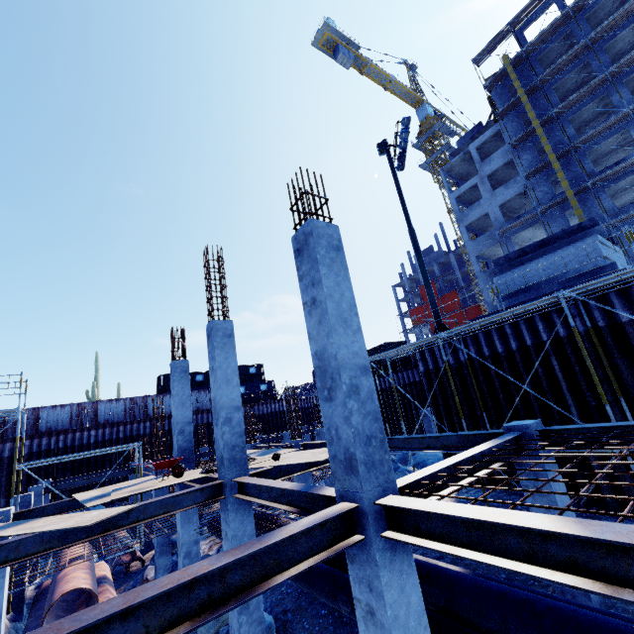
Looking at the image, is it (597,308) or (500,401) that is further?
(500,401)

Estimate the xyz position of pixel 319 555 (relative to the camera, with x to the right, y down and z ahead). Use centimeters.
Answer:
(3, 273, 363)

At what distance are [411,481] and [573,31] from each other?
146ft

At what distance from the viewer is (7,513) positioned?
29.1ft

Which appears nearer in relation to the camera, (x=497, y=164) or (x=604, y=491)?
(x=604, y=491)

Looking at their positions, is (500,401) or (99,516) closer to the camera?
(99,516)

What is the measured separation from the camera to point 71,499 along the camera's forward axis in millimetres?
9883

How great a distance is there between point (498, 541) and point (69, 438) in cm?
3153

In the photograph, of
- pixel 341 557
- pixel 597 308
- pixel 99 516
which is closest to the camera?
pixel 99 516

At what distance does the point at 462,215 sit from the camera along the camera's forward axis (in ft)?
125

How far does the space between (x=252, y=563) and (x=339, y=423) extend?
182 cm

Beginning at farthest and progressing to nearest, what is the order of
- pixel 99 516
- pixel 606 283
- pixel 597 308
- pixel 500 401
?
pixel 500 401, pixel 597 308, pixel 606 283, pixel 99 516

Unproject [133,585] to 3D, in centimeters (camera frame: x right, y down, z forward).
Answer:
(-820, 1200, 1415)

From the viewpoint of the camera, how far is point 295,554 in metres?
3.52

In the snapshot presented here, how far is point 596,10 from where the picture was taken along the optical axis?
95.8 ft

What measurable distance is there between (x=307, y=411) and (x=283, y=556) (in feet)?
132

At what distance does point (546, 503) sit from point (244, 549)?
6644 millimetres

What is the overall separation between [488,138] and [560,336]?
35.1 m

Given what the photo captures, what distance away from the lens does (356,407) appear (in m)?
4.33

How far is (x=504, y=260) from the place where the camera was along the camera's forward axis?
15266 millimetres

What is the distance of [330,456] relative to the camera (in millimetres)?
4496

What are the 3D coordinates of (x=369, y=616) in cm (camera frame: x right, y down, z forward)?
(63, 362, 382)

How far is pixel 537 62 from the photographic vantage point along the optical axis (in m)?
32.0
